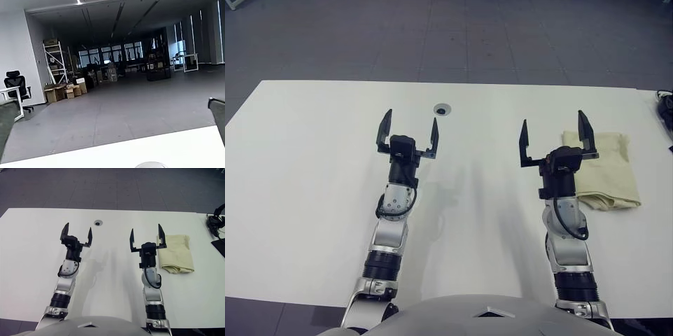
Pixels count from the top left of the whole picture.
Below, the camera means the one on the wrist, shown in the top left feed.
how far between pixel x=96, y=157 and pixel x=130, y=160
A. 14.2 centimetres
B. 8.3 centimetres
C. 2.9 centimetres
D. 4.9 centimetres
B.
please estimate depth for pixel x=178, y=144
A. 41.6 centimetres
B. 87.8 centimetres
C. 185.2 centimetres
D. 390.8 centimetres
A.
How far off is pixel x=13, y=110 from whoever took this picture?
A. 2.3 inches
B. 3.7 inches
B.
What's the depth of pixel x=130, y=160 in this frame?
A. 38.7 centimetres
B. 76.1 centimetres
A.
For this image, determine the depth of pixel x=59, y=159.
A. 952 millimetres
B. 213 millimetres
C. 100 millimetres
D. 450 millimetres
D.
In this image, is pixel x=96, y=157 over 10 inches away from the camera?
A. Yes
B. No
A.
